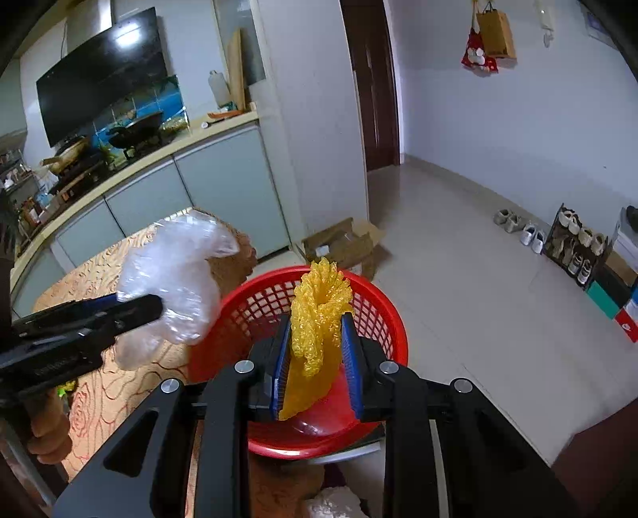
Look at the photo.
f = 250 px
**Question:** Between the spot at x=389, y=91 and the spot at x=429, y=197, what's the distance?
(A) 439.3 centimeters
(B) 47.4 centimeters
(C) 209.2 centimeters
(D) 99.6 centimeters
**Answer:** (D)

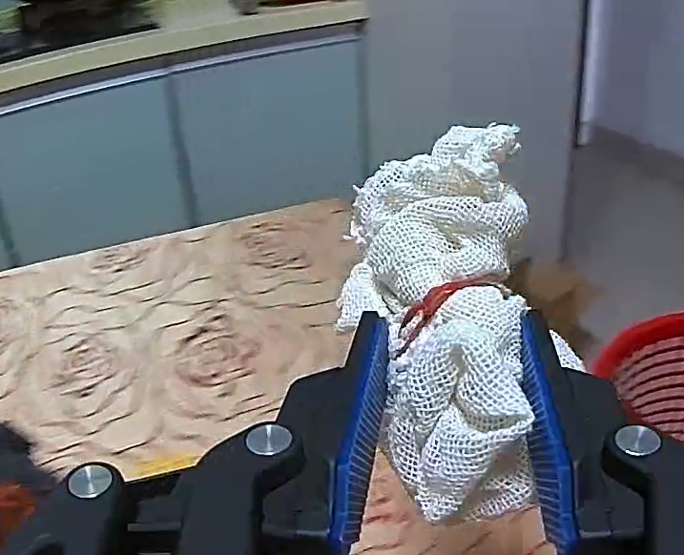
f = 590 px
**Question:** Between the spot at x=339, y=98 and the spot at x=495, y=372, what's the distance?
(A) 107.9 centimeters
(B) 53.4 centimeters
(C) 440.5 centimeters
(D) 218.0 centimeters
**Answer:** (A)

